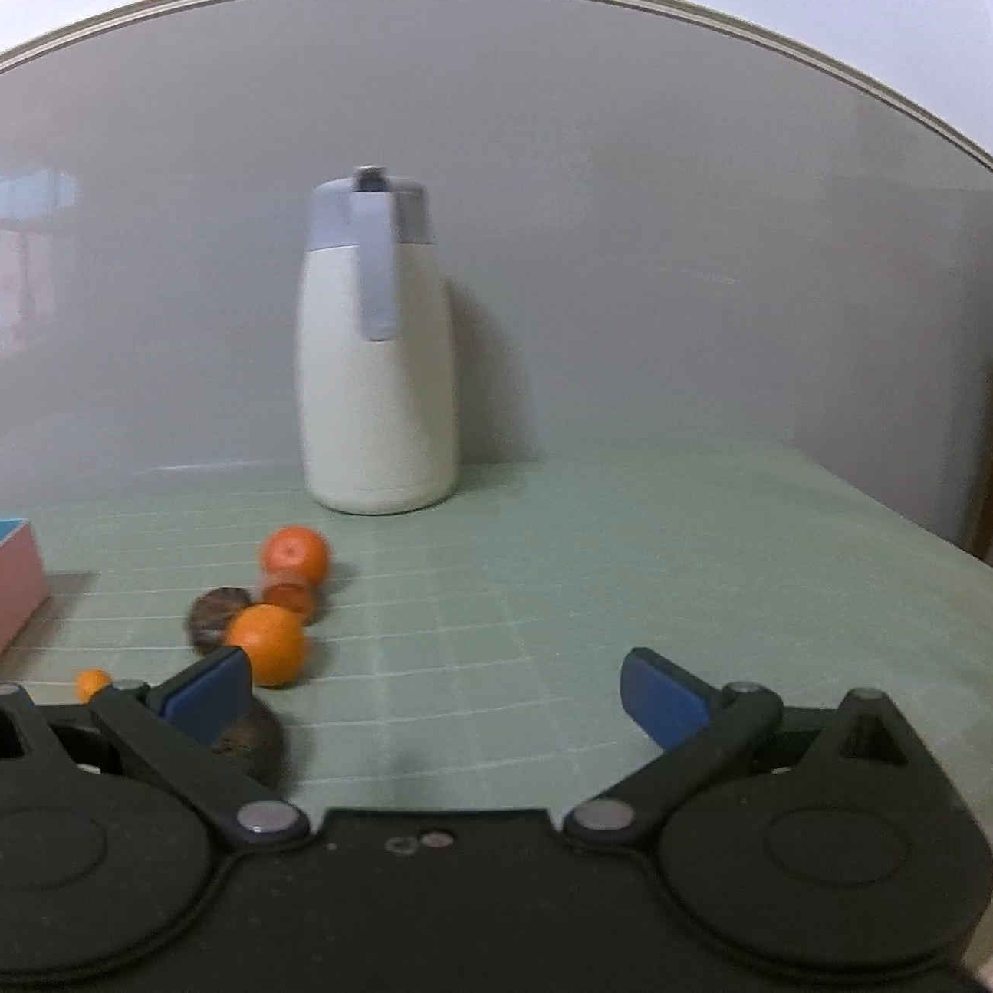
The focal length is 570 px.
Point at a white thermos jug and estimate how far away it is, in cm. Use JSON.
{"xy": [376, 371], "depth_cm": 39.1}
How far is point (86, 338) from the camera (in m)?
0.47
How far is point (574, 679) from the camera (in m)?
0.25
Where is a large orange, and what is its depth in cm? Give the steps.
Pixel: (270, 634)
Opposite edges: (246, 609), (296, 678)
Apparent span = √((296 - 246)² + (678 - 609)²) = 85 px
Physical span ≈ 3.8 cm
Depth = focal length × physical span / apparent span = 570 × 3.8 / 85 = 25.5 cm
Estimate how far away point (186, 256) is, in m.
0.45
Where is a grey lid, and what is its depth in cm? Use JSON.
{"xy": [330, 198], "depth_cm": 35.7}
